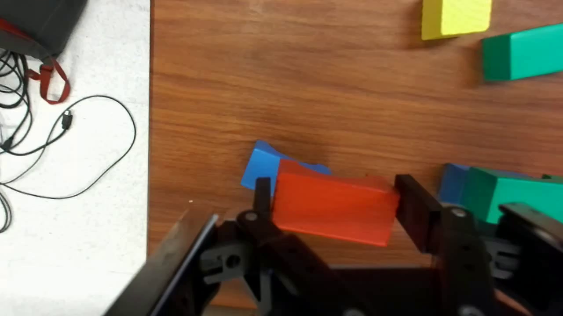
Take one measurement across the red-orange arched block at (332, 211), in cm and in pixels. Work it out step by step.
True size ~ 3.0 cm
Edge pixels: (328, 236), (339, 178)
Size in pixels = sqrt((339 - 328)**2 + (236 - 178)**2) = 59 px
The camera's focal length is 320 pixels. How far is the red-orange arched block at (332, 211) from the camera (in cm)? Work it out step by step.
Depth = focal length * true size / size in pixels = 320 * 3.0 / 59 = 16.3 cm
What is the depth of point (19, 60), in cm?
101.1
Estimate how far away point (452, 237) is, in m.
0.099
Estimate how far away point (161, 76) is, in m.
0.236
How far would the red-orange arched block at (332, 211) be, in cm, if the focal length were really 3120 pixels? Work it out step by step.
Depth = focal length * true size / size in pixels = 3120 * 3.0 / 59 = 158.6 cm
